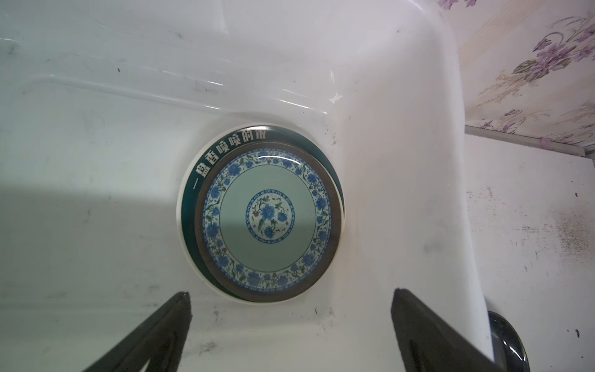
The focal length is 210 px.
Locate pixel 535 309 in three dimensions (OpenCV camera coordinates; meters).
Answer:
(0.394, 0.191, 0.339)

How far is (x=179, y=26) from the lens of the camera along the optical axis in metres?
0.19

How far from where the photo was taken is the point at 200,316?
0.674 feet

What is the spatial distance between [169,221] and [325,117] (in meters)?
0.22

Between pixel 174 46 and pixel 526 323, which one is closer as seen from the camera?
pixel 174 46

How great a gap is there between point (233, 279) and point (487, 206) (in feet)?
1.36

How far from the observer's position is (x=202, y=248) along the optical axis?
0.20 metres

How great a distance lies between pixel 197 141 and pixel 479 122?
504 mm

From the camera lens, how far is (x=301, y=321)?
0.762 feet

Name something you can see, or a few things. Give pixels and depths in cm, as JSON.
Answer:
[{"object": "blue patterned plate", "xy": [269, 219], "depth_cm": 22.6}, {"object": "larger teal-rimmed plate", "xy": [193, 180], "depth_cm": 20.8}, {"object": "plastic bin", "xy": [386, 96], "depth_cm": 20.4}]

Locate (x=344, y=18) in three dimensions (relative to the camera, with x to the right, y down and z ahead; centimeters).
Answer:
(4.2, -12.7, 17.1)

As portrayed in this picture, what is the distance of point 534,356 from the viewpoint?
32.1 centimetres

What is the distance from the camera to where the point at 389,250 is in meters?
0.18

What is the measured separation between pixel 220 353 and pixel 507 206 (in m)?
0.49

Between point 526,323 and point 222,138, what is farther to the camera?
point 526,323

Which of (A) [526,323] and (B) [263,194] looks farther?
(A) [526,323]

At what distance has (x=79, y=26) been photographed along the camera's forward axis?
187 mm

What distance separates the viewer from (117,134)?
0.21 metres
